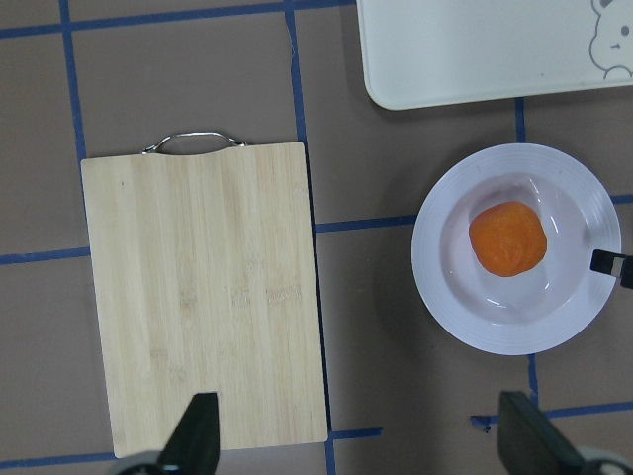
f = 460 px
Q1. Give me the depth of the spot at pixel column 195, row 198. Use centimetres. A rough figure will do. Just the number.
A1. 50

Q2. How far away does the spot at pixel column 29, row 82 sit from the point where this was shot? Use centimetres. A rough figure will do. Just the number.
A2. 50

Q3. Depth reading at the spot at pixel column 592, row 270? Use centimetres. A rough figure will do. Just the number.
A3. 45

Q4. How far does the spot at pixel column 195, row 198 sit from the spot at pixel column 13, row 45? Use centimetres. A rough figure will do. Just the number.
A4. 26

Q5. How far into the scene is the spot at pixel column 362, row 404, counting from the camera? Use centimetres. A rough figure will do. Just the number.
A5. 53

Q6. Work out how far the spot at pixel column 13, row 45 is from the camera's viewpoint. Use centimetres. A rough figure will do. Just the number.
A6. 50

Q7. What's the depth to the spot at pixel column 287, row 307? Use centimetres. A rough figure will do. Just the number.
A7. 51

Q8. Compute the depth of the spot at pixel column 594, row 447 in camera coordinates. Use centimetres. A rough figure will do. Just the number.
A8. 54

